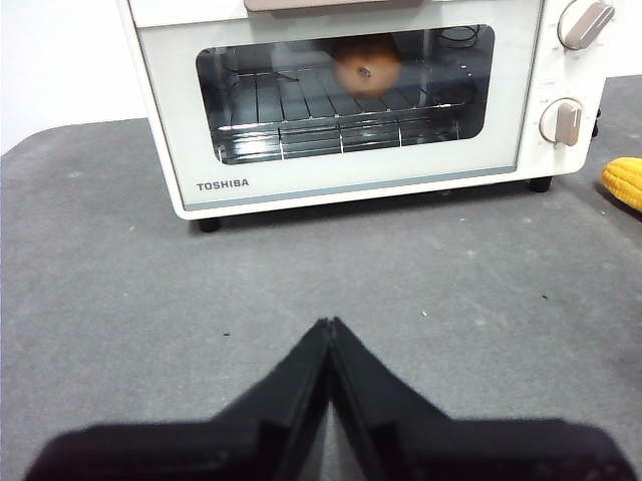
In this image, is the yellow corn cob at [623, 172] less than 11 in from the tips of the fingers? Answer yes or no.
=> No.
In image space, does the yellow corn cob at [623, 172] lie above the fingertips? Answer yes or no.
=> Yes.
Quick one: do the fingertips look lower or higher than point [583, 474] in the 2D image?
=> Higher.
